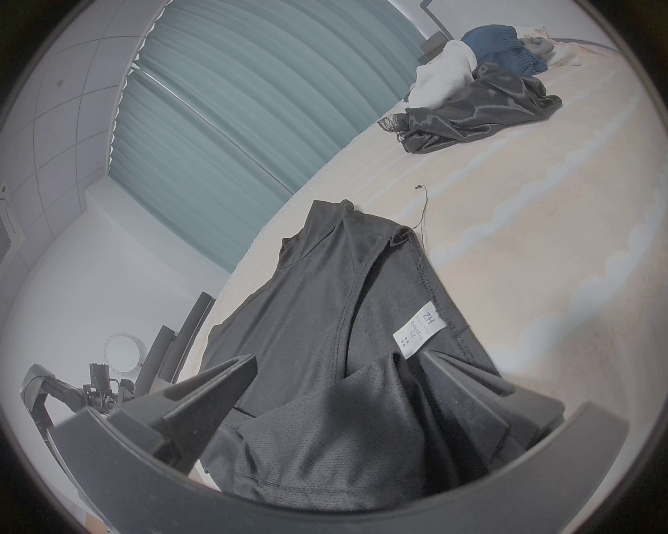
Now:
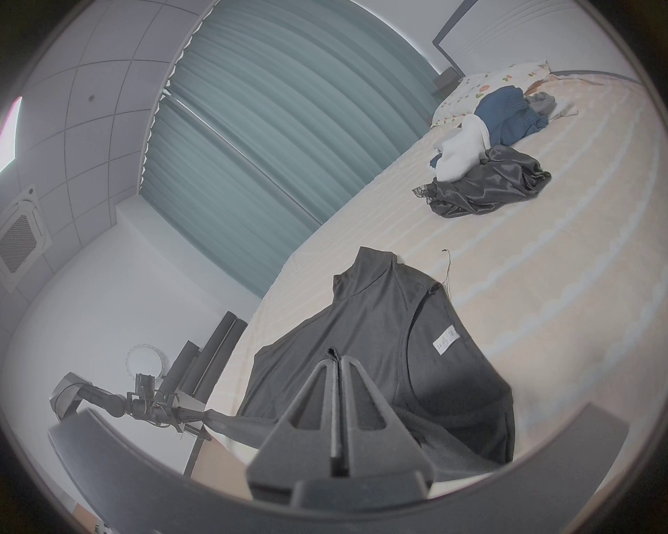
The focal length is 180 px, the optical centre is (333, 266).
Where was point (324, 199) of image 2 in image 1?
[298, 169]
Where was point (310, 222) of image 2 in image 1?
[283, 193]
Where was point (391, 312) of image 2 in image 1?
[335, 279]
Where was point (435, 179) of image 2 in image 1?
[408, 109]
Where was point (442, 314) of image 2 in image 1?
[412, 280]
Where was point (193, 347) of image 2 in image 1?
[168, 331]
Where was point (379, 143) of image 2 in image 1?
[357, 107]
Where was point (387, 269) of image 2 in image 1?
[338, 221]
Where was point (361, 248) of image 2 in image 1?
[315, 202]
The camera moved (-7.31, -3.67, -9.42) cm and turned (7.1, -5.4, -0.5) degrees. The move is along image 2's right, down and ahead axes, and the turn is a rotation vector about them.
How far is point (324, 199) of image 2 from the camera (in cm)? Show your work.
Match in image 1: (298, 169)
Lens distortion: too large to triangulate
Estimated depth ≈ 163.0 cm
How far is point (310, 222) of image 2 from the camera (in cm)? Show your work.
Match in image 1: (283, 193)
Lens distortion: small
With the camera's turn undone = (283, 193) rotated by (-7.1, 5.4, 0.5) degrees = (303, 219)
Parallax in x = 303 - 310 = -7 px, too small to triangulate
Estimated depth ≈ 180.0 cm
